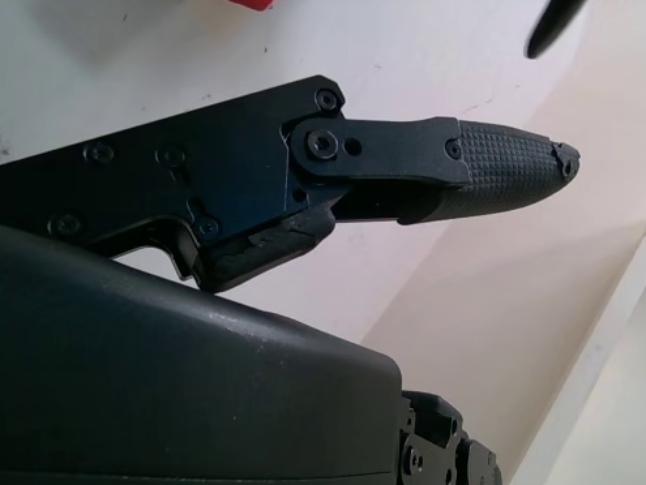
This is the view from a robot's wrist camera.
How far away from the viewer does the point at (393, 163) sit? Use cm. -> about 9.3 cm
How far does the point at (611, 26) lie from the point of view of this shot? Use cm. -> about 111.0 cm
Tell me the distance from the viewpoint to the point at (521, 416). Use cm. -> about 74.0 cm
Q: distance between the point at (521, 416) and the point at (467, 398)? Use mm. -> about 81 mm
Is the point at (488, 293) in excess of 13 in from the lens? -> yep
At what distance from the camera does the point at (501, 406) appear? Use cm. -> about 75.1 cm
